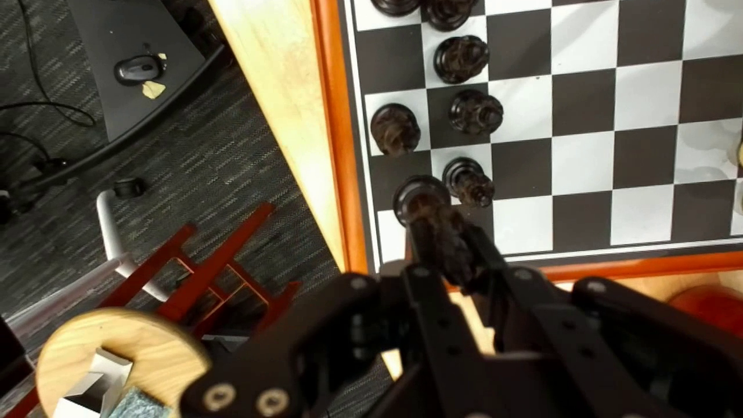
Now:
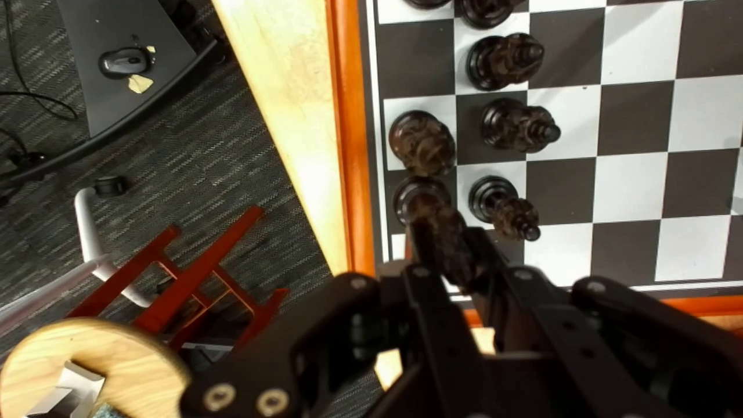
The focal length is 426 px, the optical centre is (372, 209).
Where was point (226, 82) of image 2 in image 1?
[234, 84]
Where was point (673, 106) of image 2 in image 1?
[616, 91]
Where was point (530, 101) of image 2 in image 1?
[491, 91]
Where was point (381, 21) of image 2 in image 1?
[359, 28]
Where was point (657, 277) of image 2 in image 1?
[612, 242]
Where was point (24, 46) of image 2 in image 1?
[43, 58]
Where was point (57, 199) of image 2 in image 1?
[79, 202]
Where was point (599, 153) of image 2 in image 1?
[554, 134]
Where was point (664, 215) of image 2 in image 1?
[614, 186]
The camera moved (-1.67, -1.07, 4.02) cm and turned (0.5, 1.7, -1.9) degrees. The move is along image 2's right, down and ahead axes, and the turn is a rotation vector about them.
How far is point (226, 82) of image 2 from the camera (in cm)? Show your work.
In image 1: (234, 84)
Lens distortion: small
With the camera's turn undone = (234, 84) rotated by (-0.5, -1.7, 1.9) degrees = (224, 82)
Disparity in x = 224 - 226 = -2 px, too small to triangulate
Depth: about 121.9 cm
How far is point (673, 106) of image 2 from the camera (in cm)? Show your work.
In image 1: (616, 91)
Lens distortion: small
With the camera's turn undone = (616, 91) rotated by (-0.5, -1.7, 1.9) degrees = (603, 105)
Disparity in x = 603 - 673 = -70 px
Pixels from centre = 603 - 372 = 231 px
Depth = (focal length * move right - pixels from centre * move ahead) / disparity = (426 * (-1.67) - 231 * 4.02) / (-70) = (-711.42 - 928.62) / (-70) = -1640.04 / (-70) = 23.4 cm
